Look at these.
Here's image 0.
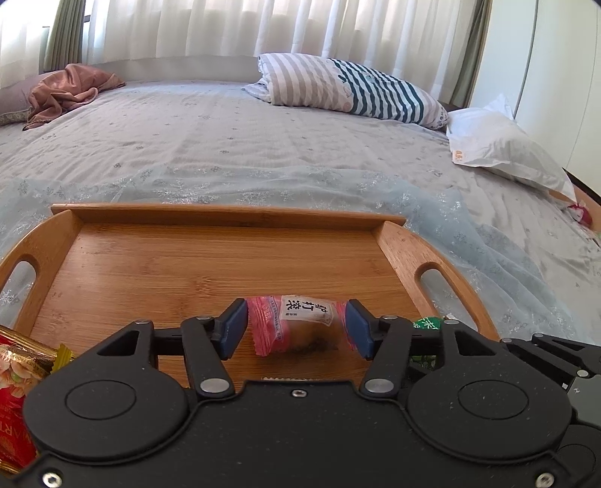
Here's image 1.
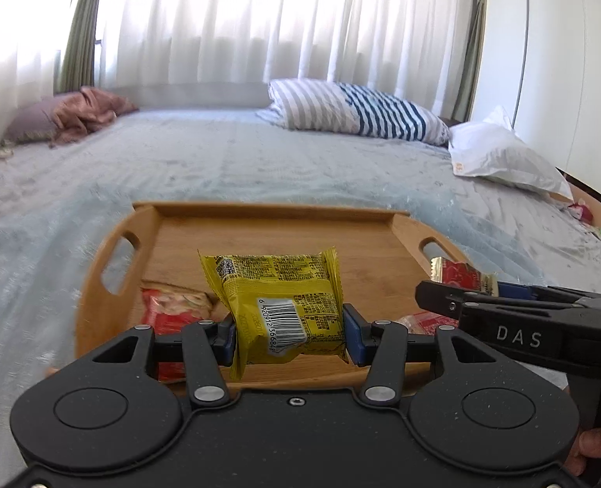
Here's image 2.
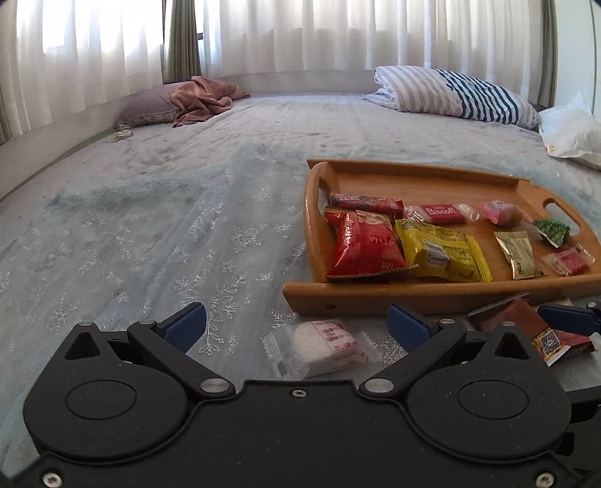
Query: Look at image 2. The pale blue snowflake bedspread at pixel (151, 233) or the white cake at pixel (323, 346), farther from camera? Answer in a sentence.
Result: My answer is the pale blue snowflake bedspread.
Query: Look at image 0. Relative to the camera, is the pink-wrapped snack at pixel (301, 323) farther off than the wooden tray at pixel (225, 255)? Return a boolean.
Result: false
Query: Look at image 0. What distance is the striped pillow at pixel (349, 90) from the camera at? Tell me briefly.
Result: Looks like 96 centimeters.
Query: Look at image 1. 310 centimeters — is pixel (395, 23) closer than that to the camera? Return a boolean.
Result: true
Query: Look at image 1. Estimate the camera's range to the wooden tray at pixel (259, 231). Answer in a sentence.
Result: The depth is 34 centimeters.
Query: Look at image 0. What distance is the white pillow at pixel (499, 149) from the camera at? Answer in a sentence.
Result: The depth is 68 centimeters.
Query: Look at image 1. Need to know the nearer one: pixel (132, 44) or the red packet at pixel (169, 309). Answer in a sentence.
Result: The red packet at pixel (169, 309) is closer to the camera.
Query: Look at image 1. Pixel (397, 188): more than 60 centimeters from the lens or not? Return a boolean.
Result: false
